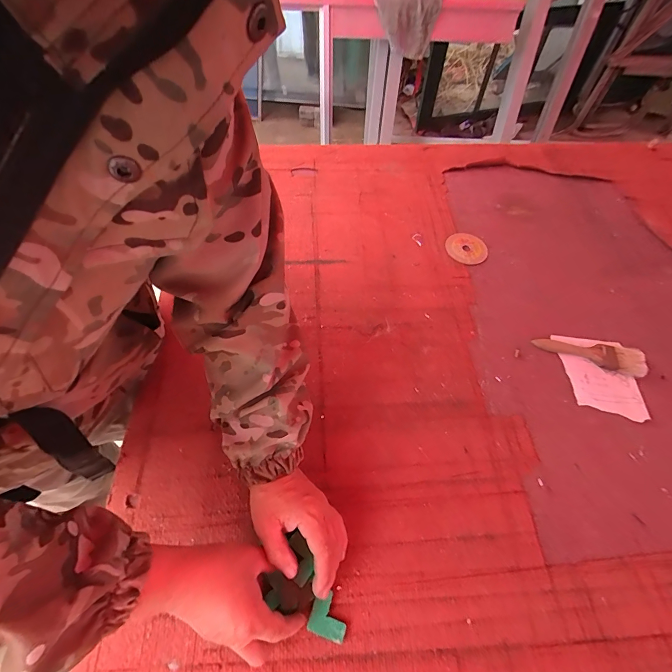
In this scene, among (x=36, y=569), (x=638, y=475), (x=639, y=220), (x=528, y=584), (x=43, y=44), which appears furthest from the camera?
(x=639, y=220)

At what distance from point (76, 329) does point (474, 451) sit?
475mm

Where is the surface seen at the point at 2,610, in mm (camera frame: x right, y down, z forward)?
(-203, 167, 216)

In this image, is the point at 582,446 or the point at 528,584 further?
the point at 582,446

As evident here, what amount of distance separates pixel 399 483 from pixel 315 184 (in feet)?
2.136

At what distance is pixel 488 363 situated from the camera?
1.878 feet

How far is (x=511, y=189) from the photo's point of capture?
2.673 ft

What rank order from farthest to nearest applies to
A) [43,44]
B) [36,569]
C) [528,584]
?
[528,584] > [36,569] > [43,44]

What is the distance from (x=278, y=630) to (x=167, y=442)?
267mm

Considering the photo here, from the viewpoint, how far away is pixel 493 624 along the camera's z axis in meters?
0.390

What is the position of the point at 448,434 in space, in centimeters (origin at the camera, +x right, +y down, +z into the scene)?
(16.0, 14.1, 50.4)

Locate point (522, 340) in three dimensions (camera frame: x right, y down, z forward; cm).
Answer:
(30.9, 0.8, 58.8)

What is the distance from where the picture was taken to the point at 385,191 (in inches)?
31.26

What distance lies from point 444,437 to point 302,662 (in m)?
0.304

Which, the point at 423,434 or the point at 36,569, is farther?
the point at 423,434

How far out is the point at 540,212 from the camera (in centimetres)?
78.2

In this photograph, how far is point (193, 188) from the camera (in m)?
0.211

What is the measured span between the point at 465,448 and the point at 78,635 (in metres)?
0.441

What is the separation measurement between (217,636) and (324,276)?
514mm

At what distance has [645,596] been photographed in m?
0.402

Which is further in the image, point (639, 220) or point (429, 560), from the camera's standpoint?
point (639, 220)

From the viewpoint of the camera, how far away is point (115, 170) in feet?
0.550

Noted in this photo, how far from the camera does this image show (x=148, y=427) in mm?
497
